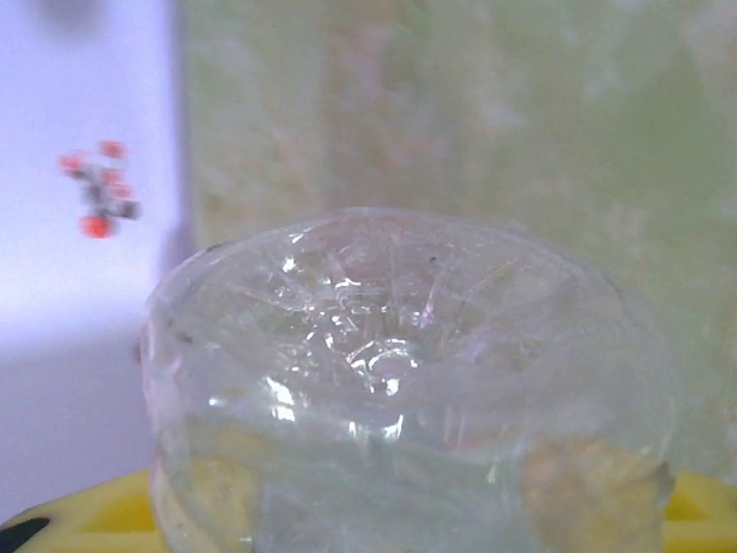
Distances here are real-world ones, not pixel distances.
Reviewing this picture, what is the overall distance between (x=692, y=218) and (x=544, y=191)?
0.171ft

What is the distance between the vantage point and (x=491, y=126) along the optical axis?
199mm

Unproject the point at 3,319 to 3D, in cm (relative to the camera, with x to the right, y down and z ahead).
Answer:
(-24.4, 2.8, 33.2)

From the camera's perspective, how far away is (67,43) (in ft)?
1.047

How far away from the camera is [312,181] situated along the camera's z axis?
0.281 m

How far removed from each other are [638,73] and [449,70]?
7.7cm

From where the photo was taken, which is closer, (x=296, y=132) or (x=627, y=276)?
(x=627, y=276)

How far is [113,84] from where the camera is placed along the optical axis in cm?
34.3

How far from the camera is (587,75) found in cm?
17.0

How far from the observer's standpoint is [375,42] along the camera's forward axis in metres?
0.232

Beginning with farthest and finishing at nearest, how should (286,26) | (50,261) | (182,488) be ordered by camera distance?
(50,261), (286,26), (182,488)

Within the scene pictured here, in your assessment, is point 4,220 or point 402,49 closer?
point 402,49

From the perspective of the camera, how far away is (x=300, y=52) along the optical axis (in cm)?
26.9

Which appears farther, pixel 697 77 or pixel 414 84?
pixel 414 84

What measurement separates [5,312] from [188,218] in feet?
0.449

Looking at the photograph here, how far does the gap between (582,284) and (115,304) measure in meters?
0.341

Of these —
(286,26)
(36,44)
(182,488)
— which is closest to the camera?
(182,488)

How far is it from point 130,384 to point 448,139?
33.5 cm

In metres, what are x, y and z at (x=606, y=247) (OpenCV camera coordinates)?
(0.088, -0.011, 0.177)

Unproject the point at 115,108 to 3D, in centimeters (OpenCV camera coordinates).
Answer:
(-18.0, -12.0, 34.8)

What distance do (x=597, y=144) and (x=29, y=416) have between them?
15.89 inches

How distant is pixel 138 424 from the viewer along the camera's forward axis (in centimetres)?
41.9

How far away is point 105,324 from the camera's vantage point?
14.95 inches
